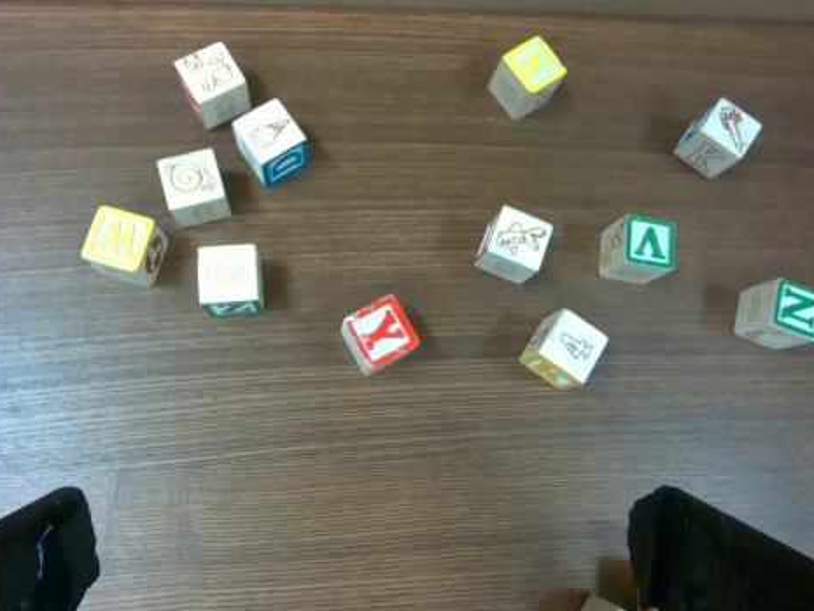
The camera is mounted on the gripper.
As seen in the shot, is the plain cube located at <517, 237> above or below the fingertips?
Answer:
above
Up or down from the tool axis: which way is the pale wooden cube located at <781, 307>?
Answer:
down
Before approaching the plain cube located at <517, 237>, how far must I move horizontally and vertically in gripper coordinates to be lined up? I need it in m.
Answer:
right by 0.079 m / down by 0.025 m
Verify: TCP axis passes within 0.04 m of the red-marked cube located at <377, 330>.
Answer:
no
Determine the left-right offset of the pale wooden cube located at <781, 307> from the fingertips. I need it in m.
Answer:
right by 0.230 m
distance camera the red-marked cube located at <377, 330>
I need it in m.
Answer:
~0.291 m
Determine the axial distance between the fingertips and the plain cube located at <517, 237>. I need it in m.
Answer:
~0.228 m
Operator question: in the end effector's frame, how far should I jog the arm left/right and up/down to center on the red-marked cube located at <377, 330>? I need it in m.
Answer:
right by 0.003 m / down by 0.062 m
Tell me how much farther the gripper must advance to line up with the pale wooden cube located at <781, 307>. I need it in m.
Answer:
~0.217 m
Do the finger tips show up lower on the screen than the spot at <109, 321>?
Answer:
yes
